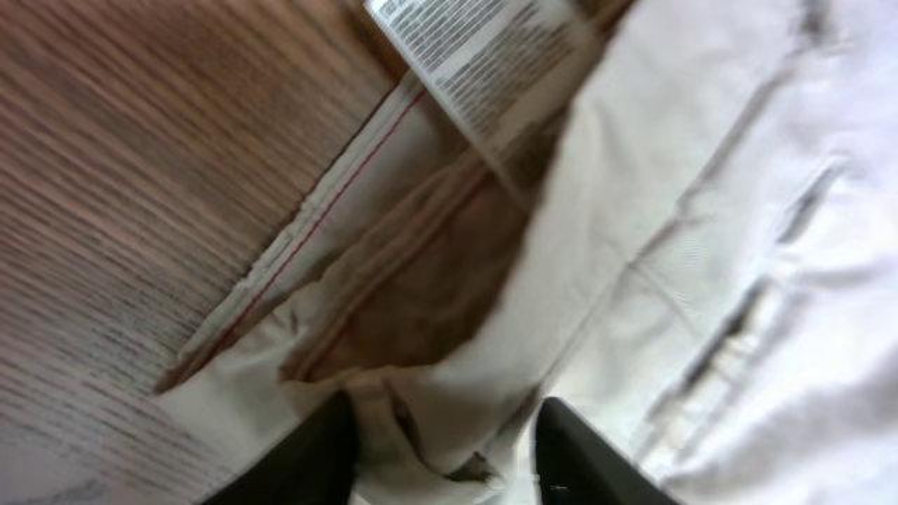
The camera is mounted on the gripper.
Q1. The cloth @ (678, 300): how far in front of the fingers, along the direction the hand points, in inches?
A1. 2.1 inches.

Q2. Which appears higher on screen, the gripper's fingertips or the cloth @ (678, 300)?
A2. The cloth @ (678, 300).

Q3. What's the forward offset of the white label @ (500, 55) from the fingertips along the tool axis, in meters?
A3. 0.060 meters.

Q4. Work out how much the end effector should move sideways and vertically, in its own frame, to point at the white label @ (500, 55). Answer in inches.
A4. 0.5 inches to the right, 2.6 inches up.

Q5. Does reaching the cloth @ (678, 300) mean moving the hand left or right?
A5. Right.

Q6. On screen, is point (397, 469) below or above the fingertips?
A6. Below.

